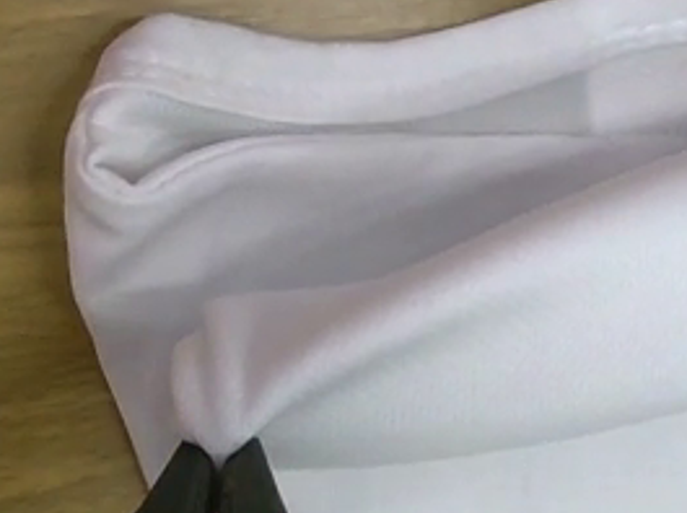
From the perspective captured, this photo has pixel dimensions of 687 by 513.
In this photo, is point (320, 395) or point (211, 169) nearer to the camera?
point (320, 395)

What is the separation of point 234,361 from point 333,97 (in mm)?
58

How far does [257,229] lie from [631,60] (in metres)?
0.077

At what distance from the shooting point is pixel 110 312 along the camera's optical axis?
167mm

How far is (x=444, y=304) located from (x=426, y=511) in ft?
0.226

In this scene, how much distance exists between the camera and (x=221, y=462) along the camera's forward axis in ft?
0.427

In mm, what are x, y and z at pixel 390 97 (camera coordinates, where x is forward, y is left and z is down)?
(179, -8, -27)

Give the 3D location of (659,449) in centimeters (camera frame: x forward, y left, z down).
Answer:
(21.5, -6.6, 4.1)

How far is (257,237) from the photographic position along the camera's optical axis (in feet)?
0.569

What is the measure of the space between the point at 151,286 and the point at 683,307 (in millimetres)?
84

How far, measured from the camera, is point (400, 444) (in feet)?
0.512

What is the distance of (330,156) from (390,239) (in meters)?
0.018

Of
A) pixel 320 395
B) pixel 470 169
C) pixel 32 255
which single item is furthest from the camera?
pixel 470 169

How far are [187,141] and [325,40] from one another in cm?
2.9

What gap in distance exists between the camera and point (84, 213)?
6.40 inches

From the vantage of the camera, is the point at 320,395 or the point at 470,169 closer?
the point at 320,395

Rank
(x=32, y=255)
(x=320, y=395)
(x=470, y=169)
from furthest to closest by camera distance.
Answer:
(x=470, y=169) > (x=32, y=255) > (x=320, y=395)

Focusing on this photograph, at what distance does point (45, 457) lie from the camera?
0.172 meters

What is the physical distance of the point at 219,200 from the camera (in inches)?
6.71

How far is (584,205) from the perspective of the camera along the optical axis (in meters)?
0.155

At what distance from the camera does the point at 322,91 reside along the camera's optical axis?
174 mm

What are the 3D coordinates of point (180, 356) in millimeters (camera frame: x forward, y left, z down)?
(139, 23, 14)

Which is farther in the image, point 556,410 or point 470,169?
point 470,169
